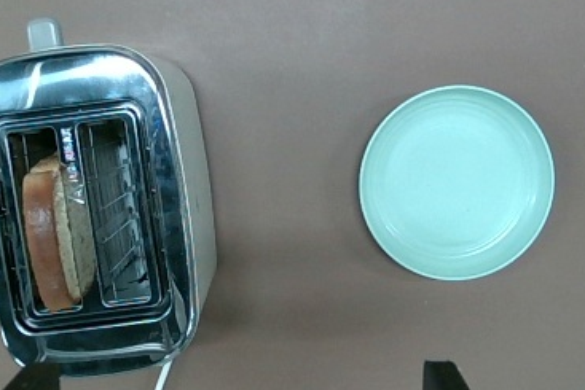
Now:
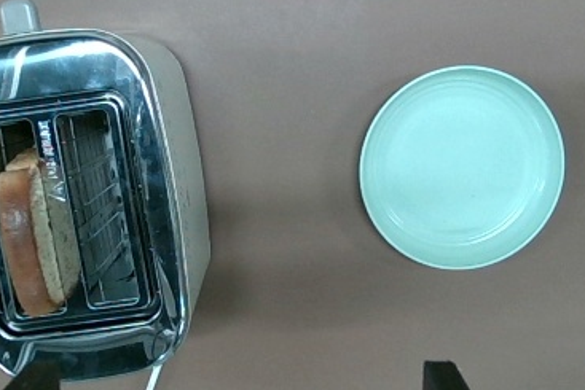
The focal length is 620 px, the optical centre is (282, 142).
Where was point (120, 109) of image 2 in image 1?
[137, 117]
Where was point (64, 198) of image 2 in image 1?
[83, 200]
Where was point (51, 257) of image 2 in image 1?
[70, 255]
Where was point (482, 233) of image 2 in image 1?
[476, 245]
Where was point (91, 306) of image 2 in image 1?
[105, 304]
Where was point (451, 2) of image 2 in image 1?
[446, 26]
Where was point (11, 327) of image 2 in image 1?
[29, 323]
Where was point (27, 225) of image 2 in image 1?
[50, 222]
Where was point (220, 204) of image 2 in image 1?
[226, 216]
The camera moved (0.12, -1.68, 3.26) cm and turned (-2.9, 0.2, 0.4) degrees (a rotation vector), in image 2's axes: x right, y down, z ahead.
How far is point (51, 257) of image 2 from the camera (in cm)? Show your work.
Same point in image 1: (70, 255)
Lens distortion: small
With the camera's turn undone = (70, 255) rotated by (2.9, -0.2, -0.4) degrees = (70, 224)
Shift in y = 224 - 257 = -33 px
Pixels from centre = 224 - 142 = 82 px
Depth = (focal length * move down - pixels from centre * move ahead) / shift = (620 * (-1.68) - 82 * 3.26) / (-33) = (-1041.6 - 267.32) / (-33) = -1308.92 / (-33) = 39.7 cm
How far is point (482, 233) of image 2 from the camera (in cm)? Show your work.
Same point in image 1: (476, 245)
Lens distortion: small
With the camera's turn undone = (476, 245) rotated by (2.9, -0.2, -0.4) degrees = (473, 212)
Shift in y = 212 - 233 = -21 px
Pixels from centre = 212 - 142 = 70 px
Depth = (focal length * move down - pixels from centre * move ahead) / shift = (620 * (-1.68) - 70 * 3.26) / (-21) = (-1041.6 - 228.2) / (-21) = -1269.8 / (-21) = 60.5 cm
